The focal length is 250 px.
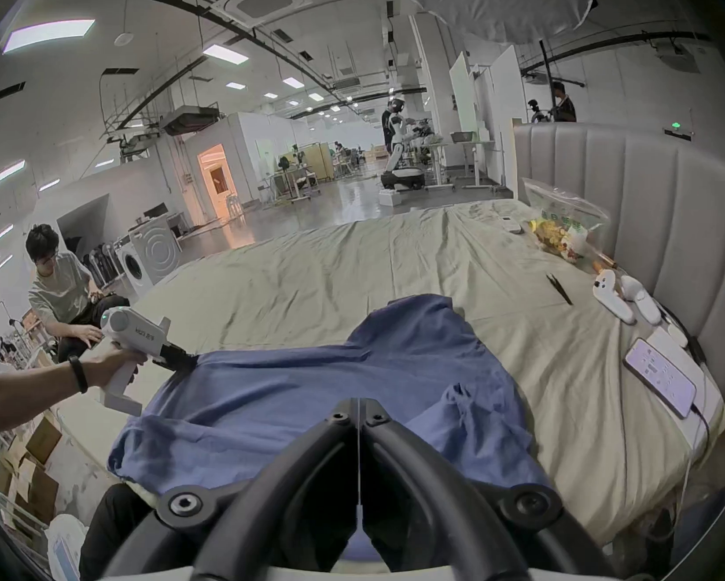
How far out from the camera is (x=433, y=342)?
1.277 ft

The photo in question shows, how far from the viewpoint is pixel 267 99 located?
18.489ft

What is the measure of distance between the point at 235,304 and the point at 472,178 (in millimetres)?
4612

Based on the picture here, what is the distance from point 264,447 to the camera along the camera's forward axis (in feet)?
0.928

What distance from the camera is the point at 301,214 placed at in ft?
13.397

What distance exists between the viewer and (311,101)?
18.967 feet

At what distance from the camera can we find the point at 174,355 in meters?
0.402

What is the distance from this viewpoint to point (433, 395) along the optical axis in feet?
1.032

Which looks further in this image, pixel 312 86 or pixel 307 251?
pixel 312 86

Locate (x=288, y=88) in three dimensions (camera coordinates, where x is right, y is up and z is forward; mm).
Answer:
(-2097, 5836, 5497)

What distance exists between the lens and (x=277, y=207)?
5311mm

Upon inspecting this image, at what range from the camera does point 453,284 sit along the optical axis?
52.7cm

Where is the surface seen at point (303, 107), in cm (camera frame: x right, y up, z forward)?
(-168.7, 529.8, 587.8)

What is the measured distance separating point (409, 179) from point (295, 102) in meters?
5.003

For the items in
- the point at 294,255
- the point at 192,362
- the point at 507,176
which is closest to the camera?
the point at 192,362

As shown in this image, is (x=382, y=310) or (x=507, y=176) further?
(x=507, y=176)

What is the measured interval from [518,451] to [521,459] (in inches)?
0.43

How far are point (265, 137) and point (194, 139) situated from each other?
2.266 metres

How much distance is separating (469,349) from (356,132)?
285.21 inches

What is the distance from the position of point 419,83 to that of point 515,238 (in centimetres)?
711.4

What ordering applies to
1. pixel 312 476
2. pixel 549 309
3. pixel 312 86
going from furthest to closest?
pixel 312 86, pixel 549 309, pixel 312 476

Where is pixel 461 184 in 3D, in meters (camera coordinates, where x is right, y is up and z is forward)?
(1.630, 1.751, 3.680)

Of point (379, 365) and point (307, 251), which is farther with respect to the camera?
point (307, 251)
